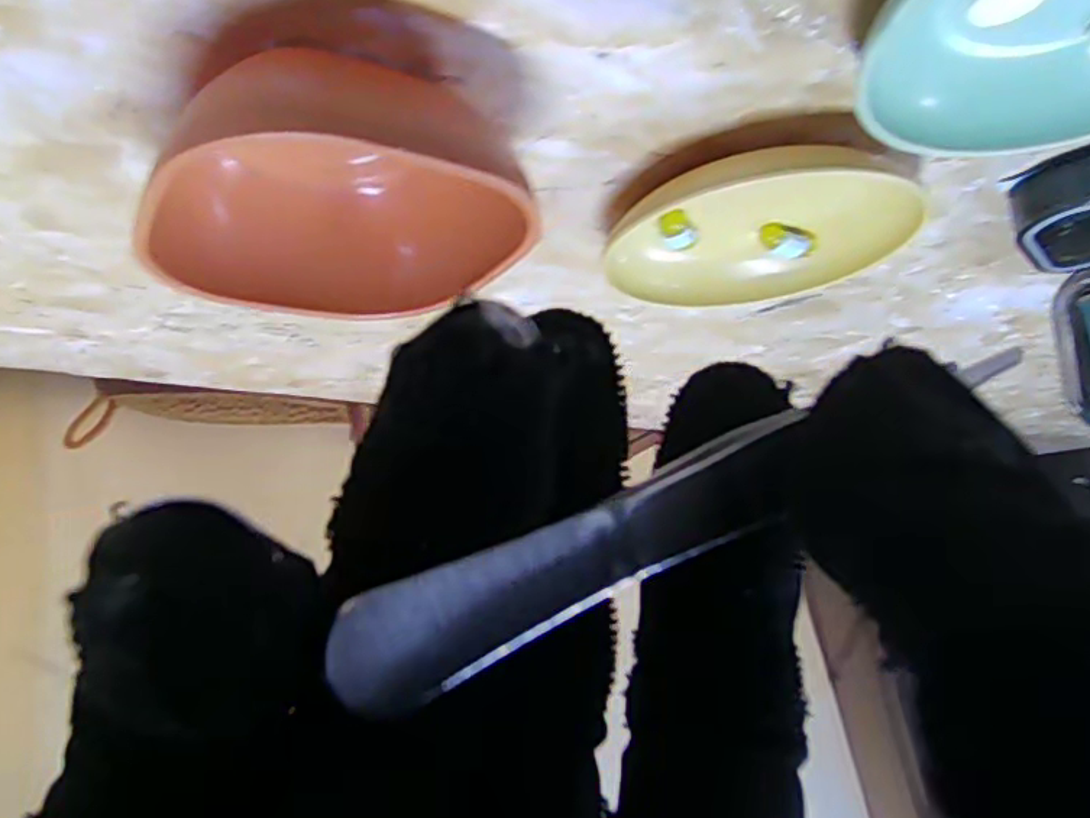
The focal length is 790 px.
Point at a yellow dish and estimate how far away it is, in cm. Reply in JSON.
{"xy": [782, 216], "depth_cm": 27.1}
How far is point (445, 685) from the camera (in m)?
0.070
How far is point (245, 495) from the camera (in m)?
0.472
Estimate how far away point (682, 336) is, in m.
0.420
